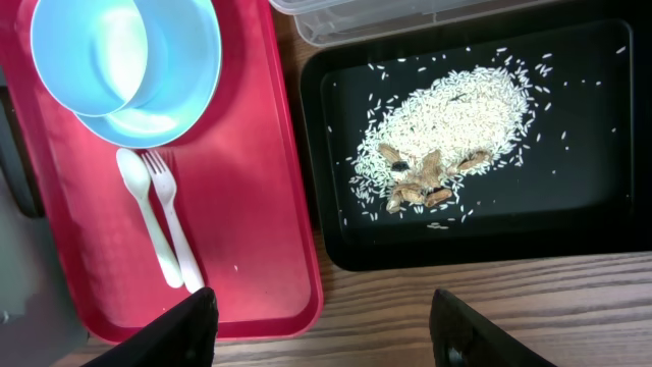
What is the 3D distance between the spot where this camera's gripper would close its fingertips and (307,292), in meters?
0.26

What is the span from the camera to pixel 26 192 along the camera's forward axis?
36.5 cm

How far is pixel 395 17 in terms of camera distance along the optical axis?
0.907ft

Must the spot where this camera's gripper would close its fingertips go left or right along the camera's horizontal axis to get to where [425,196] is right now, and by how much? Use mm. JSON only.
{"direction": "right", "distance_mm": 93}

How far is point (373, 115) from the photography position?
29.7 cm

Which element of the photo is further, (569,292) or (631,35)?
(569,292)

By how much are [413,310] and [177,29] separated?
1.162 feet

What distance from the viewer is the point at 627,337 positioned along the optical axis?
29.3 centimetres

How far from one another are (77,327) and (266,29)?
0.41 m

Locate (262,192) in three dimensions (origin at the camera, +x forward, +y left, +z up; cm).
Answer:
(33.0, 6.0, -0.9)

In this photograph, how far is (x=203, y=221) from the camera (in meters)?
0.35

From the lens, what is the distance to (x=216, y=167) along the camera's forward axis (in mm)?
334

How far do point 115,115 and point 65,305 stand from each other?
0.775ft

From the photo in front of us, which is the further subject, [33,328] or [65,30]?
[33,328]

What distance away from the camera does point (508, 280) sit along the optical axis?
0.30 m

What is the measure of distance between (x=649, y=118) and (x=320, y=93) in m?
0.26

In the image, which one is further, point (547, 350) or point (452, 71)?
point (547, 350)

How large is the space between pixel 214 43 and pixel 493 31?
24.0cm

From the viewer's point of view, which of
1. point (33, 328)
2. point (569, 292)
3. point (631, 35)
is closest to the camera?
point (631, 35)

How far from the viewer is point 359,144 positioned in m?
0.30

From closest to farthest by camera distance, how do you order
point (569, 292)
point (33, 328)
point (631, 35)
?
point (631, 35) → point (569, 292) → point (33, 328)

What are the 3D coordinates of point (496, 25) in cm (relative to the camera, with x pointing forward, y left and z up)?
(26.3, -14.0, 12.6)

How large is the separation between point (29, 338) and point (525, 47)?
0.56 meters

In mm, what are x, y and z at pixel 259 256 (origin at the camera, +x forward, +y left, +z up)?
(343, 66, -76)

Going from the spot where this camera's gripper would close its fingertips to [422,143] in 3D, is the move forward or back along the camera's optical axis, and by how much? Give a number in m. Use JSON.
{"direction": "forward", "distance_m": 0.194}

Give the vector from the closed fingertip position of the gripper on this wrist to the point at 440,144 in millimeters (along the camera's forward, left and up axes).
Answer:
(192, -103, 68)

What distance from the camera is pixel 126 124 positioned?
0.34 meters
